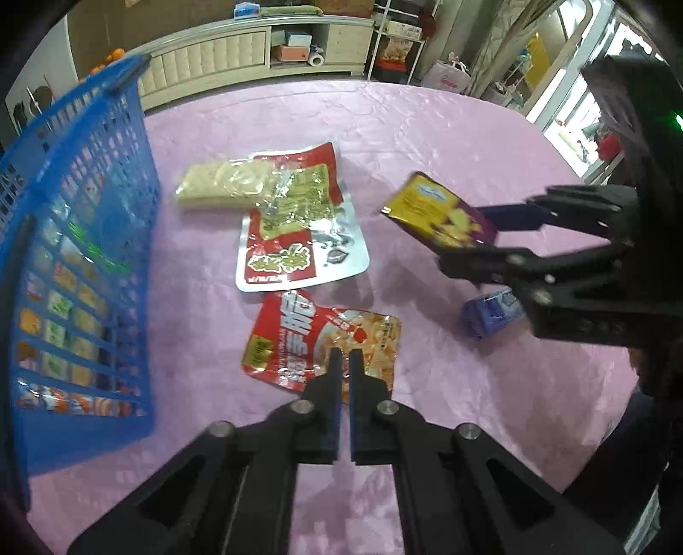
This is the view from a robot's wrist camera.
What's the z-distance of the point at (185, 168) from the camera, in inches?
7.5 in
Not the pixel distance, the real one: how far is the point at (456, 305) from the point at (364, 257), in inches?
2.9 in
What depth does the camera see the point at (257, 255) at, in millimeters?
158 mm
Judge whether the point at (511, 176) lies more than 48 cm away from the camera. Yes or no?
no
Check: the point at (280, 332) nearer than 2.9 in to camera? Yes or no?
no
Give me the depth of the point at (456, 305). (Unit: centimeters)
17.3 cm
